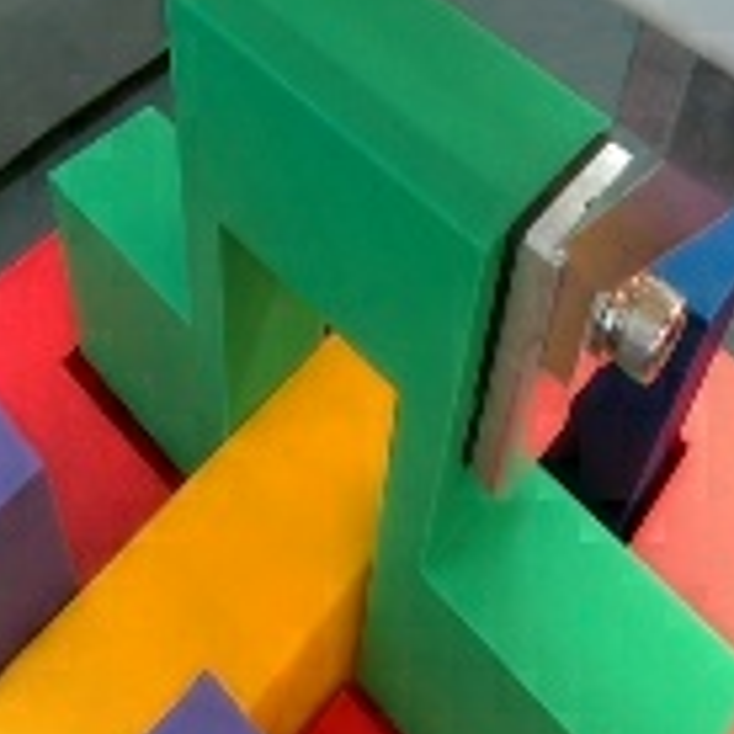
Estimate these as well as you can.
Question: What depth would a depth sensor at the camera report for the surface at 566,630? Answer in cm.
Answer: 14.2 centimeters

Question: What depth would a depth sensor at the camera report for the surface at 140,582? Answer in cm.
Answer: 15.6 centimeters

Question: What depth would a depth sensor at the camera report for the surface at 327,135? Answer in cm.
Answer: 11.7 centimeters

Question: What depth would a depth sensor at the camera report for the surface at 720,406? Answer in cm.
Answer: 22.9 centimeters

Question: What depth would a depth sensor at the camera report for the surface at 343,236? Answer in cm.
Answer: 12.4 centimeters

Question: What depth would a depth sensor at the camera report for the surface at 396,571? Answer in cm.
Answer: 15.2 centimeters

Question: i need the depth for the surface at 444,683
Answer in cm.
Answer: 15.4 centimeters

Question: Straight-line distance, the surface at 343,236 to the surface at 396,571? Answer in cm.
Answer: 5.1 centimeters

